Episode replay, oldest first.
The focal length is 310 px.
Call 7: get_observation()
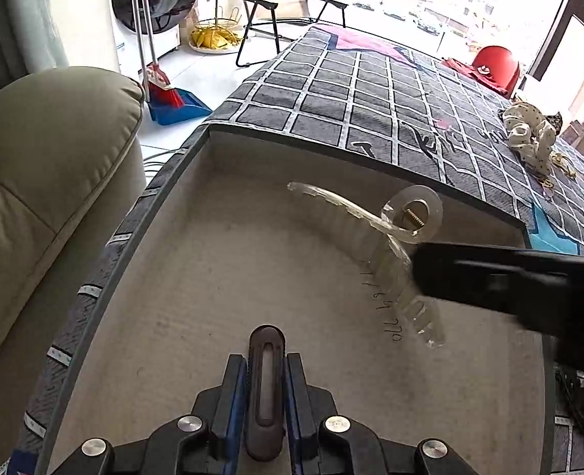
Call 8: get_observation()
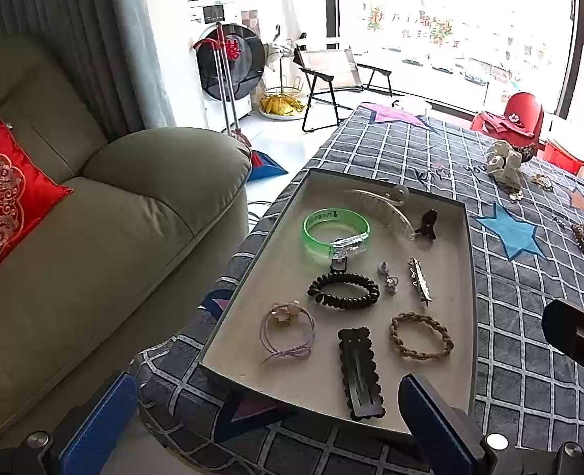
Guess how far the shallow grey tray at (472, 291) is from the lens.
264 mm

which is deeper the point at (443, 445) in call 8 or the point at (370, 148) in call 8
the point at (370, 148) in call 8

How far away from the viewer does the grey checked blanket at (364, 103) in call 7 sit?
281 mm

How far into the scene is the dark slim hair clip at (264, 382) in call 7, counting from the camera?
116 mm

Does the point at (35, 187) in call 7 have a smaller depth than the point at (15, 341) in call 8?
yes

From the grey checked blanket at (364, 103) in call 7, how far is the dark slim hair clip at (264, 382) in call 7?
264 mm

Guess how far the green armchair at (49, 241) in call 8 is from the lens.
510 mm

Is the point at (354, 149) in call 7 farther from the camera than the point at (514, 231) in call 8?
no

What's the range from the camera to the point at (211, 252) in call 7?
154 mm

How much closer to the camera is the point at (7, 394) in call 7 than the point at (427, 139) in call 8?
310 mm

